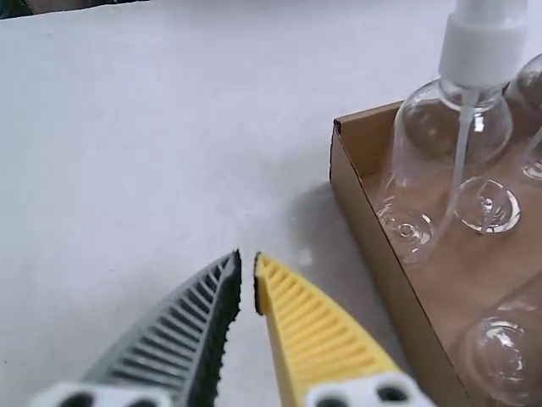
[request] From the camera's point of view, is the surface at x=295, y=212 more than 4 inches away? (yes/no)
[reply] yes
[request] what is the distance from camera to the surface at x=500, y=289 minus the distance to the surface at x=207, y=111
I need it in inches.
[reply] approx. -3.3 inches
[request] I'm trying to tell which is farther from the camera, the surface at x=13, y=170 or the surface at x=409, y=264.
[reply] the surface at x=13, y=170
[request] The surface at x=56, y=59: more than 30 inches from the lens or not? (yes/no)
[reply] no
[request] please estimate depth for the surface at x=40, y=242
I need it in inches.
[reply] approx. 9.0 inches
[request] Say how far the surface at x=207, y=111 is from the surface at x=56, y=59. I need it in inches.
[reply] approx. 6.3 inches
